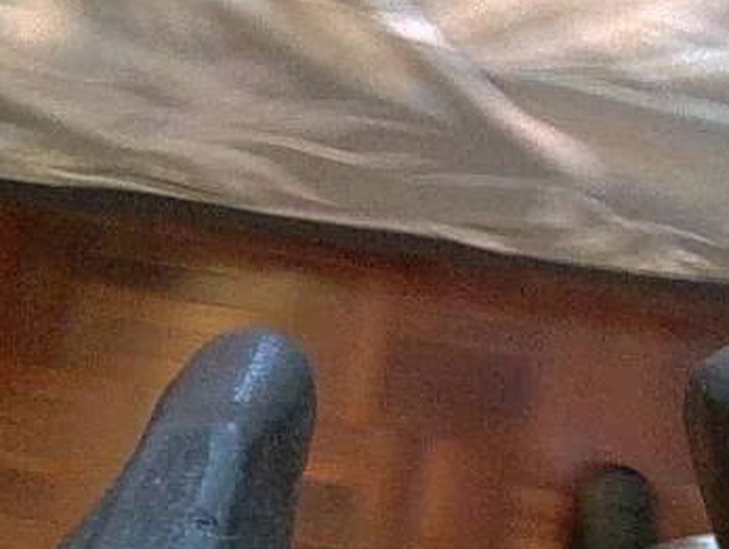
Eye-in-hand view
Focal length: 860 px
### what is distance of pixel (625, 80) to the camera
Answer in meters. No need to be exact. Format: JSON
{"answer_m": 0.30}

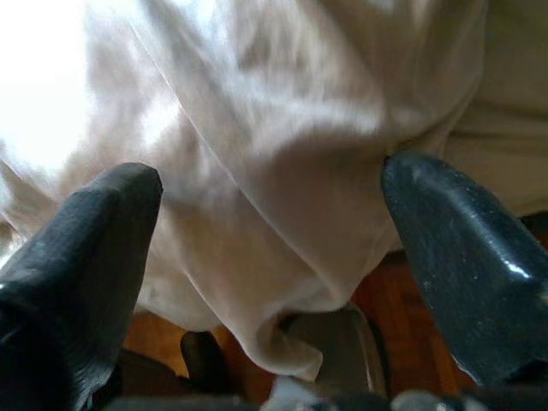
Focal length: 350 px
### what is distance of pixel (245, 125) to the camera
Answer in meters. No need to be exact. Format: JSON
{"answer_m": 0.09}

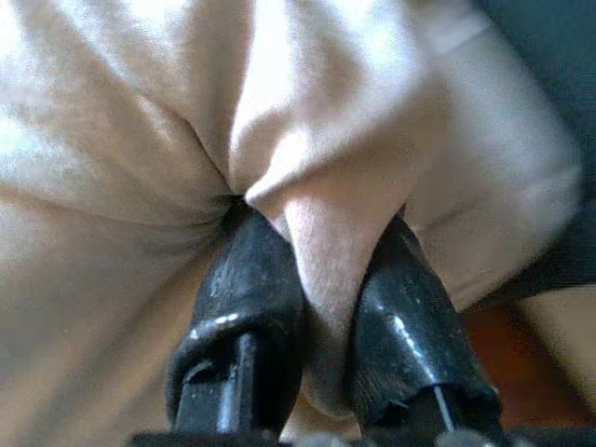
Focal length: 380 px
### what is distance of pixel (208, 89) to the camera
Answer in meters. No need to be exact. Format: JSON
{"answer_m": 0.06}

